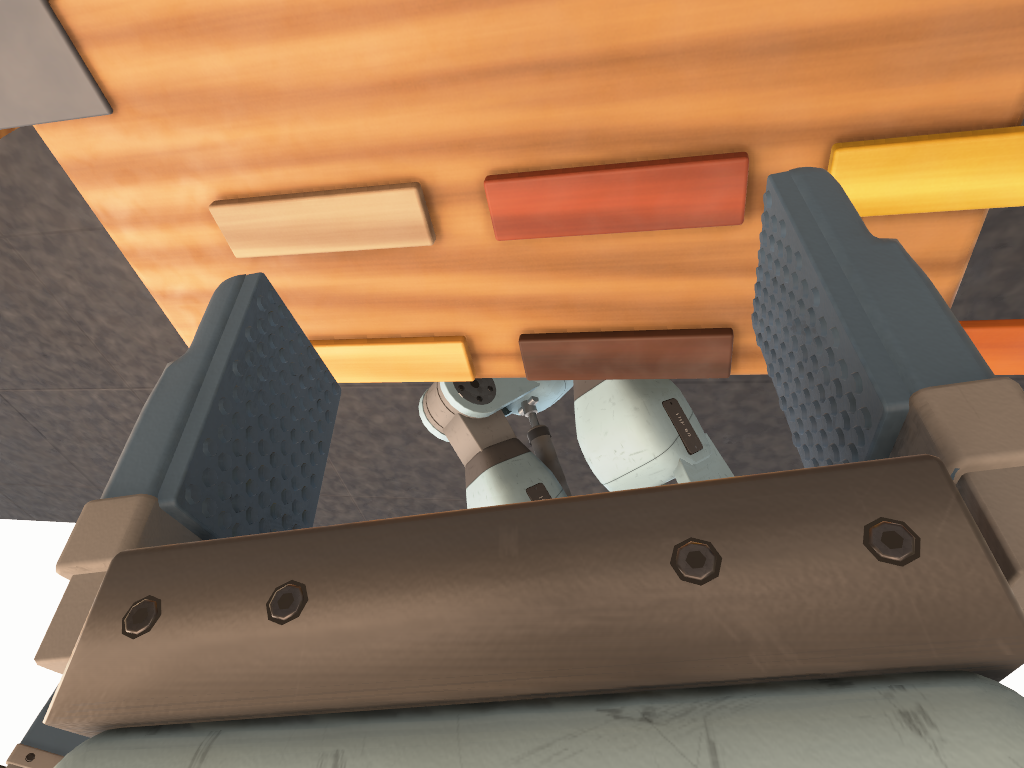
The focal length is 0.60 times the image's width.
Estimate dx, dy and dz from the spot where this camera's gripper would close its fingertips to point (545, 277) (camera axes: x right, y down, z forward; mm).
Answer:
(26, -69, 380)

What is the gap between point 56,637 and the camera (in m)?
0.080

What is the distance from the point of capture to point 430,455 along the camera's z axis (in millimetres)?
2149

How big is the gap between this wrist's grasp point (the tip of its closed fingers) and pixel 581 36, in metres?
0.319

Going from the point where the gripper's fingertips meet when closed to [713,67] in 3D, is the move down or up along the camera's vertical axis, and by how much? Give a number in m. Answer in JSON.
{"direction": "up", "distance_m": 0.175}

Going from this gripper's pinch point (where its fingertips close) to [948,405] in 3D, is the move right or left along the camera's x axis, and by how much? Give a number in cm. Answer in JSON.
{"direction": "right", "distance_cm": 4.8}

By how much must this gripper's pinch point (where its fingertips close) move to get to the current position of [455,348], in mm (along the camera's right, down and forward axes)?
(-53, -14, 437)

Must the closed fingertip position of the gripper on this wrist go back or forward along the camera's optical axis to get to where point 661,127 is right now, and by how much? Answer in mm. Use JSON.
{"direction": "forward", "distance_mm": 281}

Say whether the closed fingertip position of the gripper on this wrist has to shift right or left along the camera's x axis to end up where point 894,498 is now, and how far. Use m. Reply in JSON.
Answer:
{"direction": "right", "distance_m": 0.035}

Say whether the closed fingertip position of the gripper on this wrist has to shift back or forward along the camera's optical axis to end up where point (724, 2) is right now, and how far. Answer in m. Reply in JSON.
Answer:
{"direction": "forward", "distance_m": 0.226}

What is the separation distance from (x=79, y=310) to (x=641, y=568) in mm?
2295

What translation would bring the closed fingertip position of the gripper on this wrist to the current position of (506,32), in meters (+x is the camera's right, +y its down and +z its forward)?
(-0.005, -0.199, 0.256)

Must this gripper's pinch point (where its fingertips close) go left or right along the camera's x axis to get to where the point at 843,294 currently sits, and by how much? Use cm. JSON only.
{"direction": "right", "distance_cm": 4.5}

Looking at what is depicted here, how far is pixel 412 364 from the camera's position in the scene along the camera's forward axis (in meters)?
0.591

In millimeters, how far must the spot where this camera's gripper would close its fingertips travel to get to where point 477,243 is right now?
381

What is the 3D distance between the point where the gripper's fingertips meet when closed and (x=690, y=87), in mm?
329

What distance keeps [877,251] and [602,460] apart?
818 mm

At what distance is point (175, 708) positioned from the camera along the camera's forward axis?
0.063 m

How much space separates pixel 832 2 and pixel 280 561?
0.415 meters

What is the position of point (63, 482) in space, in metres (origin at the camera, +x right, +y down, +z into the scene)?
(-1.949, 0.428, 2.725)
